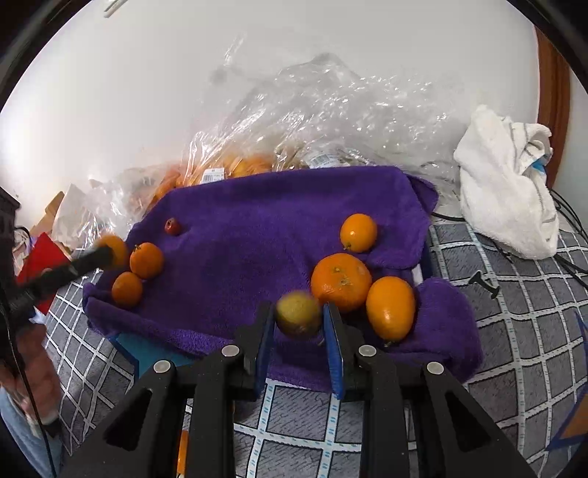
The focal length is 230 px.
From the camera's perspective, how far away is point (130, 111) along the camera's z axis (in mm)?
330

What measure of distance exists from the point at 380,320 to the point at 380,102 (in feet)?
0.965

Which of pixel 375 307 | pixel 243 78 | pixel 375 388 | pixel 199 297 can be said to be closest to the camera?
pixel 375 388

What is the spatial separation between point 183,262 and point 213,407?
0.212 m

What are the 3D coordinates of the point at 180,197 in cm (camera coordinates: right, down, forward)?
(-17.4, -7.7, 30.0)

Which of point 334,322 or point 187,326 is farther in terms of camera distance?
point 187,326

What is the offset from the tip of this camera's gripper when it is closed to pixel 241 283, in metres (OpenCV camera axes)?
(-0.050, -0.007, 0.065)

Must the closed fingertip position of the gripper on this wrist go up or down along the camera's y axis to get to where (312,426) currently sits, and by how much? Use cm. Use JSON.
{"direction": "down", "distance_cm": 7.0}

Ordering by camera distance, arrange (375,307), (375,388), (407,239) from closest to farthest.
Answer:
1. (375,388)
2. (375,307)
3. (407,239)

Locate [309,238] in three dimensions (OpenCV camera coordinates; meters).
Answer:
(0.011, -0.011, 0.217)

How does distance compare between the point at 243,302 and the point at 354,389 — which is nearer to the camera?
the point at 354,389

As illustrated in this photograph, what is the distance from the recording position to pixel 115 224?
1.006ft

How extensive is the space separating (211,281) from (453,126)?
0.394m

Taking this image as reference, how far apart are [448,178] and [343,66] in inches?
8.97

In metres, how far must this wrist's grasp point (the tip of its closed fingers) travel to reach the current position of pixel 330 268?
0.037

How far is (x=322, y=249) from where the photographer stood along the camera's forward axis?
20.3 cm

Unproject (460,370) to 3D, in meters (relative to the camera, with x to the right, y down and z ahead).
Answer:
(0.094, 0.070, 0.092)

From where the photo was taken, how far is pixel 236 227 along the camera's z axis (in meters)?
0.255

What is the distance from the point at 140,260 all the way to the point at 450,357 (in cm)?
27.6

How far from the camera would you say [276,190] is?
0.267m

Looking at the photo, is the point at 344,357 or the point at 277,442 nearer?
the point at 344,357

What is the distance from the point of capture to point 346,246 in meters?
0.184

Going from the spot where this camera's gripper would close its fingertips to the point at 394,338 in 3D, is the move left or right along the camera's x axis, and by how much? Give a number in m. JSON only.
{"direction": "right", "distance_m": 0.055}

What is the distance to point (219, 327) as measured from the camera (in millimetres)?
166

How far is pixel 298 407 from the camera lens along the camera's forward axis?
0.381ft

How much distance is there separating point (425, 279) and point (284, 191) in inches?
7.37

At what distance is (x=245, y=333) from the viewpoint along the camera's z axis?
0.290ft
